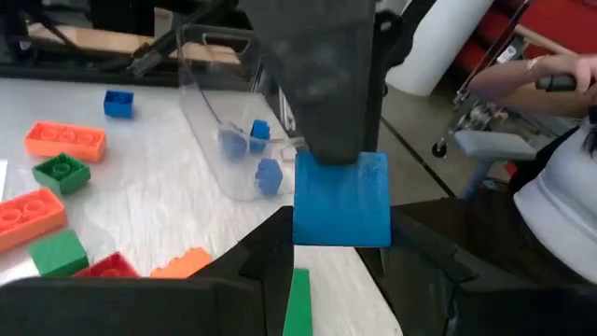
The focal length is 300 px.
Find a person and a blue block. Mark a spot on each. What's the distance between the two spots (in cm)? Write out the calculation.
Person: pixel (569, 187), depth ≈ 58.7 cm
Blue block: pixel (340, 198), depth ≈ 9.2 cm
Offset in the image plane ≈ 51.6 cm
Depth offset = 58.7 - 9.2 = 49.5 cm
Total distance = √(offset in the image plane² + depth offset²) = √(51.6² + 49.5²) = 71.5 cm
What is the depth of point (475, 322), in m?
0.05
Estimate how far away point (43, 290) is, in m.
0.04
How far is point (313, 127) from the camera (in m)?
0.08
